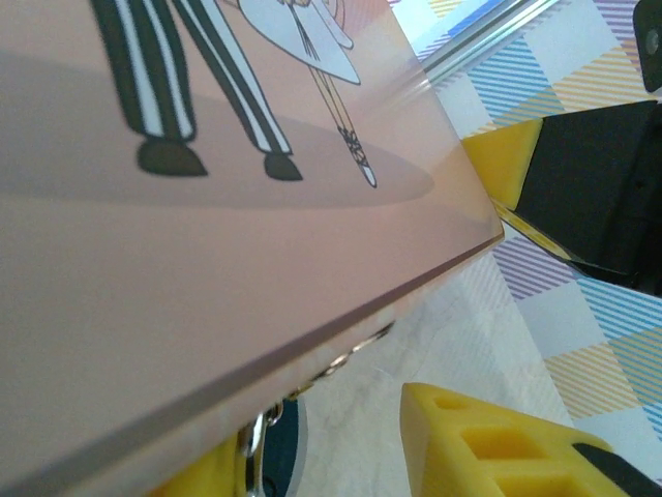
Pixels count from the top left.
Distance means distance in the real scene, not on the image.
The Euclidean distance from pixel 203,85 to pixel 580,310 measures 0.628 m.
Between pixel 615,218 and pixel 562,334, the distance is 0.506 m.
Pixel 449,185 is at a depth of 0.135 m.
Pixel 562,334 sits 0.572 m from the camera.
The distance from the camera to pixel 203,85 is 0.069 m.
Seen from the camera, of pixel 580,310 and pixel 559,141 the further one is pixel 580,310.
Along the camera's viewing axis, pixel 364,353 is 0.201 m out.
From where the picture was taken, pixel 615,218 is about 0.143 m away.
